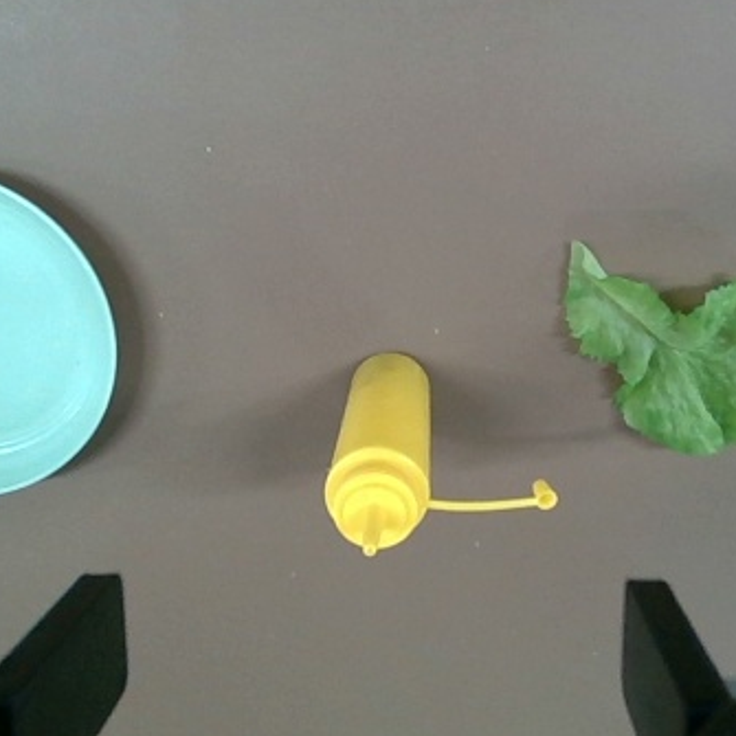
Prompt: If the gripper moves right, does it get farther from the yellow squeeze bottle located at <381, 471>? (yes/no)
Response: Yes.

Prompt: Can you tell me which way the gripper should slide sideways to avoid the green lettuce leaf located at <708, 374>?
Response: left

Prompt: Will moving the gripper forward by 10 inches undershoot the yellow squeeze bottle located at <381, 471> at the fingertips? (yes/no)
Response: No.

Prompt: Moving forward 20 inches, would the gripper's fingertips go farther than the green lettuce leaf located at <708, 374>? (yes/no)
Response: Yes.

